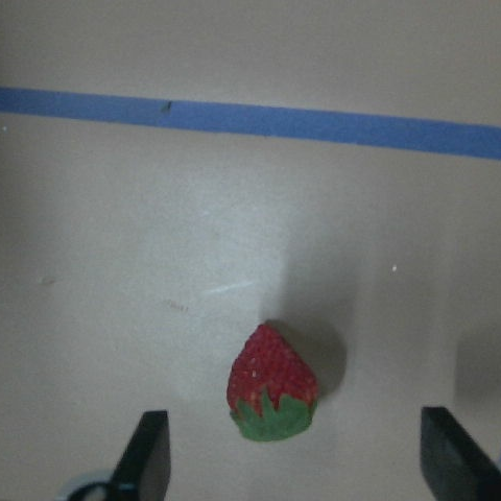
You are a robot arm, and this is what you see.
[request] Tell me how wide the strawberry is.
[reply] 30mm.
